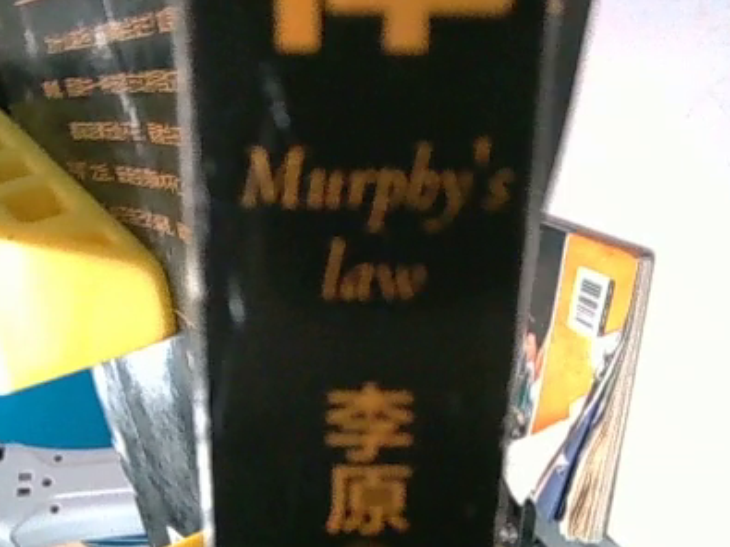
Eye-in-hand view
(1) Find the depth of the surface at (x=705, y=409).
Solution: around 326 millimeters
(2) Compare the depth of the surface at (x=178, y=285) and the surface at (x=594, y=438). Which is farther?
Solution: the surface at (x=594, y=438)
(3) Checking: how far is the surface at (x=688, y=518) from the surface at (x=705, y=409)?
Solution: around 53 millimeters
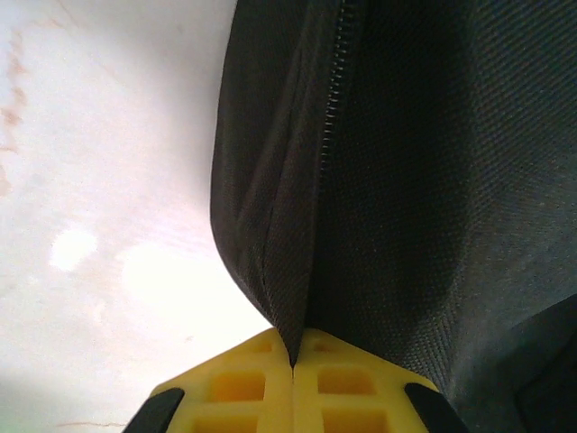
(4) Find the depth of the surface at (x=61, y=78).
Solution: around 174 millimeters
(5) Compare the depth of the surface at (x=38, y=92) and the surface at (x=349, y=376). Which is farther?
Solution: the surface at (x=38, y=92)
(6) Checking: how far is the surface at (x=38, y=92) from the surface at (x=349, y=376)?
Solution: around 194 millimeters
